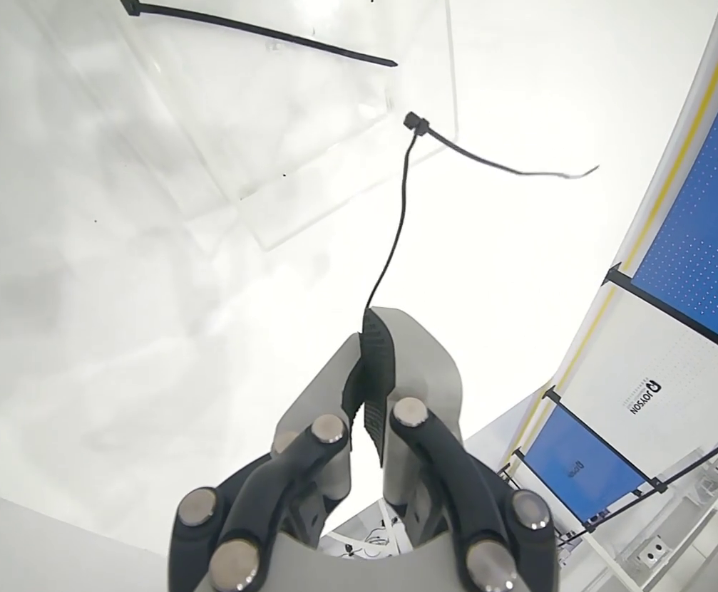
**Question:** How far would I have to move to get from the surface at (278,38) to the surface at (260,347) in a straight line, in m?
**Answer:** 0.158m

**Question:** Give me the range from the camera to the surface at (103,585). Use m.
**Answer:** 1.330m

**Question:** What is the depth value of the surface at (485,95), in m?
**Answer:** 0.195m

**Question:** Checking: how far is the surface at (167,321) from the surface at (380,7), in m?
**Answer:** 0.173m

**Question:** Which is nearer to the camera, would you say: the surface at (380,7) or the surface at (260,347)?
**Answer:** the surface at (380,7)

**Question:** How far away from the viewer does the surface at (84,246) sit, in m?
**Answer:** 0.141m

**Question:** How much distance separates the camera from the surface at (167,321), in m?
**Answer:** 0.177m

